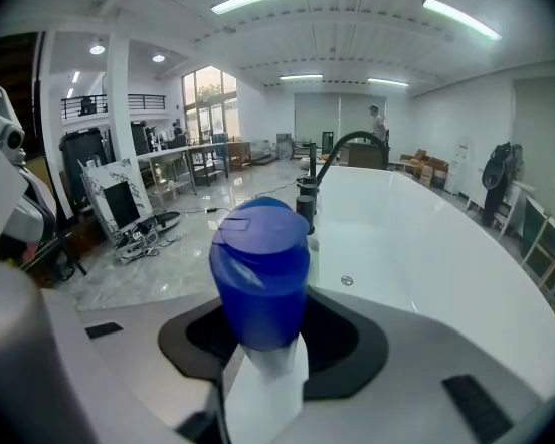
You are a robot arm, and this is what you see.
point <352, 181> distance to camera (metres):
1.1
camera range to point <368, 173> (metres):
1.0
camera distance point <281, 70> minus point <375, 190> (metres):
2.0
